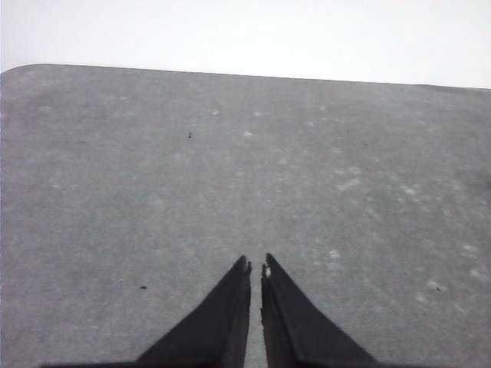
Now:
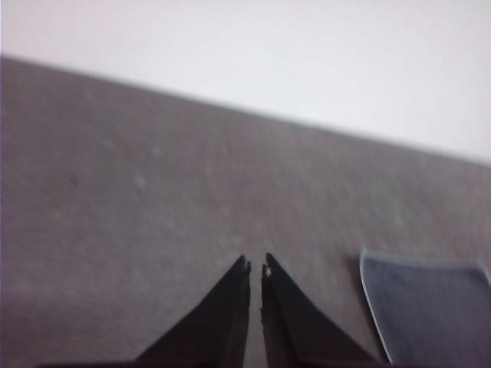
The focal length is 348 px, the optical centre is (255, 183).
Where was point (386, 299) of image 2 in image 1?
out of view
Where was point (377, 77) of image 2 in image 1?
[478, 17]
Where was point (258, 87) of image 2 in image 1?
[346, 53]
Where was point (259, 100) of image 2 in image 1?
[350, 68]
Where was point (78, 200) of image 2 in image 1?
[194, 146]
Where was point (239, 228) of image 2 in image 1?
[352, 160]
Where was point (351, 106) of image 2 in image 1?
[454, 55]
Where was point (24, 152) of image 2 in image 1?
[145, 120]
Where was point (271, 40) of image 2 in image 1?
[354, 0]
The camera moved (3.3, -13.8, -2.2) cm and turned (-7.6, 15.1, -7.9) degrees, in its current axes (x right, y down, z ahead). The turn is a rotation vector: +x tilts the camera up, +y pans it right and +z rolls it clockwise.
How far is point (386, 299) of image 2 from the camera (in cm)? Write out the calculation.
Match in image 1: out of view, so can't triangulate
Depth by eye ≈ 45.9 cm
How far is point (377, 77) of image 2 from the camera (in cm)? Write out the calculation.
Match in image 1: (478, 17)
Lens distortion: small
Without the rotation = (478, 17) rotated by (7.6, -15.1, 7.9) degrees = (396, 8)
Disparity in y = 8 - 77 = -69 px
Pixels from centre = 8 - 183 = -175 px
Depth = (focal length · move down - pixels from centre · move ahead) / disparity = (348 · (-13.8) - (-175) · (-2.2)) / (-69) = (-4802.4 - 385) / (-69) = -5187.4 / (-69) = 75.2 cm
